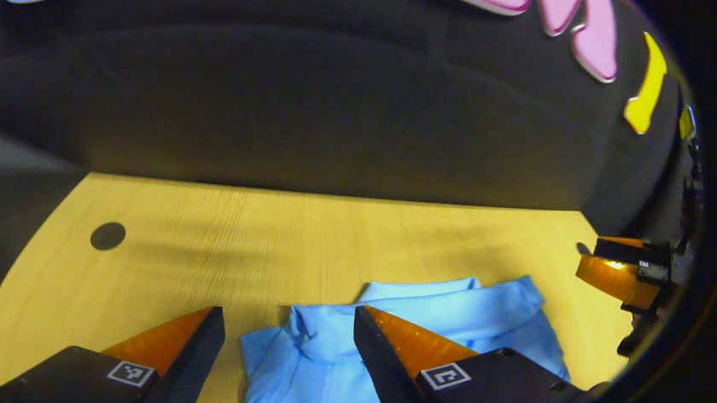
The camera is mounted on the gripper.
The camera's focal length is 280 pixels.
Point (214, 4) — depth? Use millimeters.
133 mm.
Does the gap between the lens and point (513, 249) exceed 900 mm? (yes/no)
No.
Guess how far the light blue shirt located at (311, 389) is from the lens. Use millimeters.
184 mm.
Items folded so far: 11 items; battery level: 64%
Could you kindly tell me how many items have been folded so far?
11 items
The spot located at (260, 244) is it farther from camera than point (507, 175)? (yes/no)
No.
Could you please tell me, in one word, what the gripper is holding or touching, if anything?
Nothing
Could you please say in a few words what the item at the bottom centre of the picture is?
A crumpled light blue cloth
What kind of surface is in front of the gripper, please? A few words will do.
A light wooden tabletop
